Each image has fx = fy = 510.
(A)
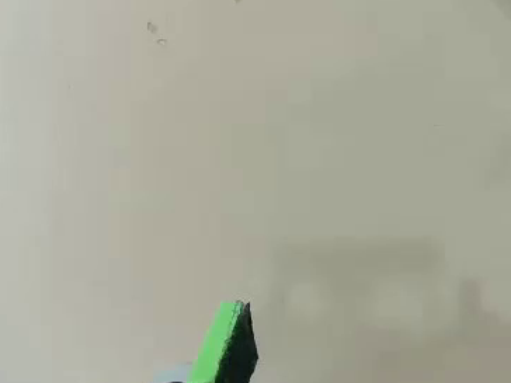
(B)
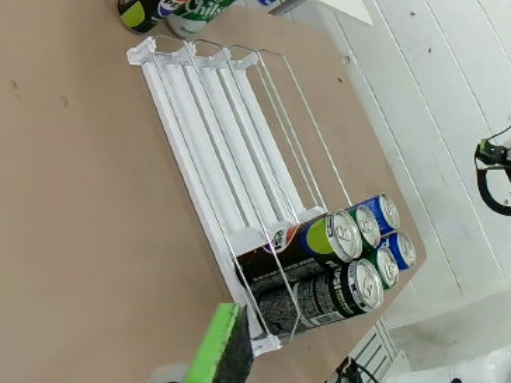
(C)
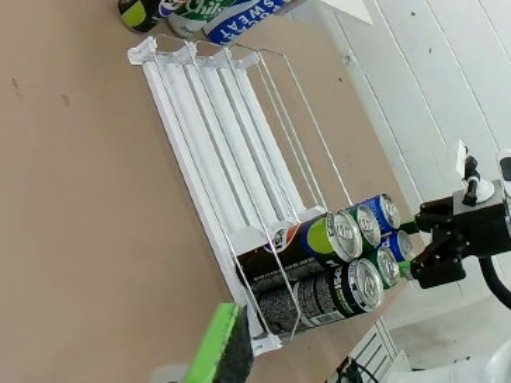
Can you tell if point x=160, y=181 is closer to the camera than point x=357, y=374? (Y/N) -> Y
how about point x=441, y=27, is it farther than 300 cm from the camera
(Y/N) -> N
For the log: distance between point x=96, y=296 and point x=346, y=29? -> 186.2 cm
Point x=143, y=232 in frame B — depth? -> 49.8 cm
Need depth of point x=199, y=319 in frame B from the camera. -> 51.2 cm
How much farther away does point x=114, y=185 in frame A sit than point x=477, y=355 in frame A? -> 8.0 cm
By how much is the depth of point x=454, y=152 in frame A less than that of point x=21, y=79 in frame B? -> 20.5 cm
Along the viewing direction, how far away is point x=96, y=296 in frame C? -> 42.7 cm
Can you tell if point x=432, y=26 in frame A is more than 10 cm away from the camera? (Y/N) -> Y
